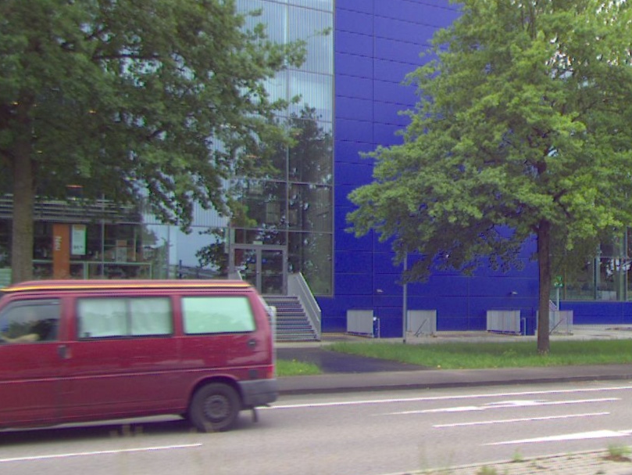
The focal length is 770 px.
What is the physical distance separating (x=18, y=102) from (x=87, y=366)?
1242cm

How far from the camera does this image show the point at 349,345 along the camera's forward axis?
25423 mm

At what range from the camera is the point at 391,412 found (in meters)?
10.8

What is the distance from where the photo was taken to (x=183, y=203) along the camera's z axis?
23054mm

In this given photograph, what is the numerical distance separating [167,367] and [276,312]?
159 centimetres

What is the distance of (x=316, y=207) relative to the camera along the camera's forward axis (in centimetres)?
4812

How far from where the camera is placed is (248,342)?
34.2ft

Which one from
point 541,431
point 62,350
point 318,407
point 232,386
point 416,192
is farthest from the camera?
point 416,192

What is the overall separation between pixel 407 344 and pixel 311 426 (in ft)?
51.8

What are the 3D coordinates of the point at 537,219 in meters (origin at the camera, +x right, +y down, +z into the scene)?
(7.43, -0.62, 25.15)

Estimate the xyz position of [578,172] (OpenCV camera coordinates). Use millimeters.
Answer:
(7552, -1818, 21507)

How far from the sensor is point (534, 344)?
2489 cm

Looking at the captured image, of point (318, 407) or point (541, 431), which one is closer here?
point (541, 431)

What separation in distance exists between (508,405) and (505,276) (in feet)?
99.5

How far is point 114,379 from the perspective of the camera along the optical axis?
982 cm

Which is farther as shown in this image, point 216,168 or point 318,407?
point 216,168

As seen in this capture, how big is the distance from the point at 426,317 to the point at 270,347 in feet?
85.6

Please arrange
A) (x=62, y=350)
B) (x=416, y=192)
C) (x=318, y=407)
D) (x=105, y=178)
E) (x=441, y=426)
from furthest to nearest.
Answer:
1. (x=416, y=192)
2. (x=105, y=178)
3. (x=318, y=407)
4. (x=62, y=350)
5. (x=441, y=426)

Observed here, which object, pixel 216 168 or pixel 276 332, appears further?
pixel 216 168

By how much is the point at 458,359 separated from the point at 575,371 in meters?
3.27

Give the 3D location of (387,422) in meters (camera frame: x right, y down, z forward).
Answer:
(0.92, 2.28, 9.71)

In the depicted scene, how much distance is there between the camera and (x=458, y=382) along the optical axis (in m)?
15.9

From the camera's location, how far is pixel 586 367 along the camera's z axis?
58.9 feet
